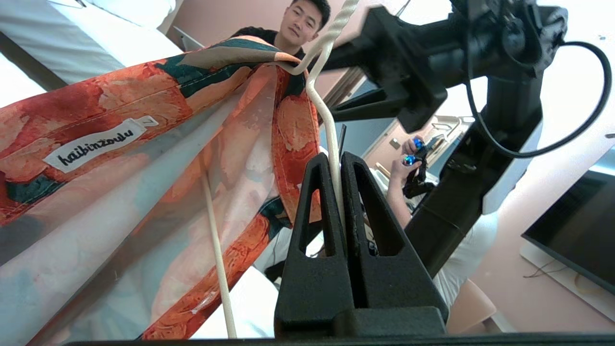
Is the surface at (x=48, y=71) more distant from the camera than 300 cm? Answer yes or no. no
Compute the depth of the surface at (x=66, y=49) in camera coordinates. 118.8 cm
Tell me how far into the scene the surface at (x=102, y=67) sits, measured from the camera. 120.8 cm
